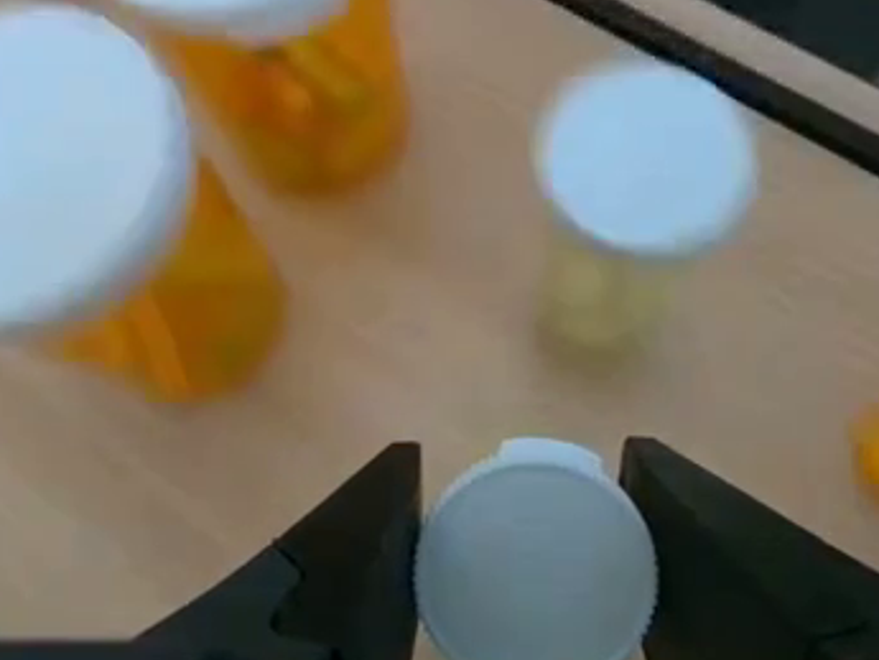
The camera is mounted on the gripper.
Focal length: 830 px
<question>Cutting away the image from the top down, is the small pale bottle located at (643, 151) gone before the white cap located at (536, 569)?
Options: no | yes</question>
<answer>yes</answer>
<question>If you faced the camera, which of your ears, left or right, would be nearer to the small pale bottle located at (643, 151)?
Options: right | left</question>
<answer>left</answer>
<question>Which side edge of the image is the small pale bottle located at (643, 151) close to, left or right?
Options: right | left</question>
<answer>right</answer>
